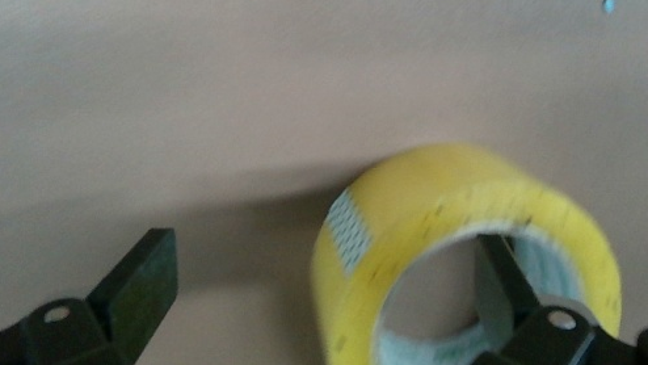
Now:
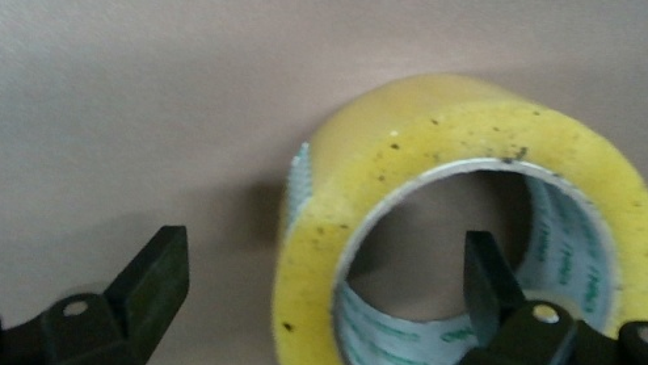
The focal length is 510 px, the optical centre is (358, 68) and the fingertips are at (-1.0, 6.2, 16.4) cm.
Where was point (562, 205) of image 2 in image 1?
[545, 265]
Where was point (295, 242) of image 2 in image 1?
[354, 279]
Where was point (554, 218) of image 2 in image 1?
[536, 276]
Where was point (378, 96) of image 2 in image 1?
[413, 161]
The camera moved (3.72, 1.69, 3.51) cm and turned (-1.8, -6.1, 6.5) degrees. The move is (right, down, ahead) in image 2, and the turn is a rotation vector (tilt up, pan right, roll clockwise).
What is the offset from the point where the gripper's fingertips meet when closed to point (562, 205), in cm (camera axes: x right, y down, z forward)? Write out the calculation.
In image 1: (545, 265)
Lens distortion: small
Without the rotation = (545, 265) rotated by (1.8, 6.1, -6.5) degrees = (628, 230)
Parallax in x = 628 - 562 = 66 px
Pixels from centre = 628 - 358 = 270 px
Depth = (focal length * move right - pixels from centre * move ahead) / parallax = (510 * 3.72 - 270 * 3.51) / 66 = (1897.2 - 947.7) / 66 = 949.5 / 66 = 14.4 cm
Right of the camera = (x - centre x) * depth / focal length = (562 - 358) * 14.4 / 510 = 5.8 cm
Down from the camera = (y - centre y) * depth / focal length = (205 - 68) * 14.4 / 510 = 3.9 cm
Offset = (right, down, depth) - fingertips = (5.8, 3.9, 14.4) - (-1.0, 6.2, 16.4) = (6.8, -2.3, -2.0) cm
Between the fingers? no
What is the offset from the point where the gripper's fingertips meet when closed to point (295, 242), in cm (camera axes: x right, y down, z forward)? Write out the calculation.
In image 1: (354, 279)
Lens distortion: small
Without the rotation = (354, 279) rotated by (1.8, 6.1, -6.5) degrees = (431, 258)
Parallax in x = 431 - 295 = 136 px
Pixels from centre = 431 - 358 = 73 px
Depth = (focal length * move right - pixels from centre * move ahead) / parallax = (510 * 3.72 - 73 * 3.51) / 136 = (1897.2 - 256.23) / 136 = 1640.97 / 136 = 12.1 cm
Right of the camera = (x - centre x) * depth / focal length = (295 - 358) * 12.1 / 510 = -1.5 cm
Down from the camera = (y - centre y) * depth / focal length = (242 - 68) * 12.1 / 510 = 4.1 cm
Offset = (right, down, depth) - fingertips = (-1.5, 4.1, 12.1) - (-1.0, 6.2, 16.4) = (-0.5, -2.1, -4.3) cm
Between the fingers? no
